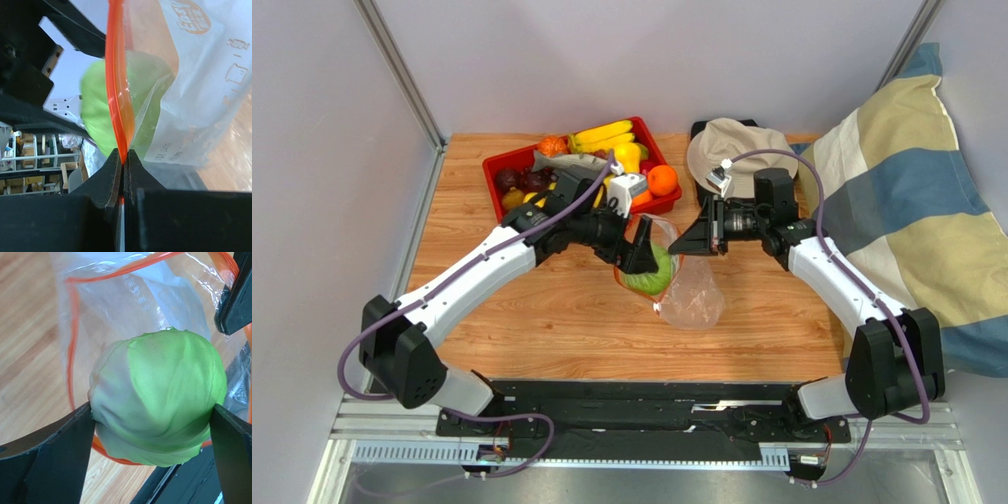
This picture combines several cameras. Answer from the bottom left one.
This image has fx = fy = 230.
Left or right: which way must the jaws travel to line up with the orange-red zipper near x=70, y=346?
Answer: Left for the orange-red zipper near x=70, y=346.
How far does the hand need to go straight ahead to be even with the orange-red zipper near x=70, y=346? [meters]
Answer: 0.164 m ahead.
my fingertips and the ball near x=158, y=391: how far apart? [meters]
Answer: 0.034 m in a straight line.
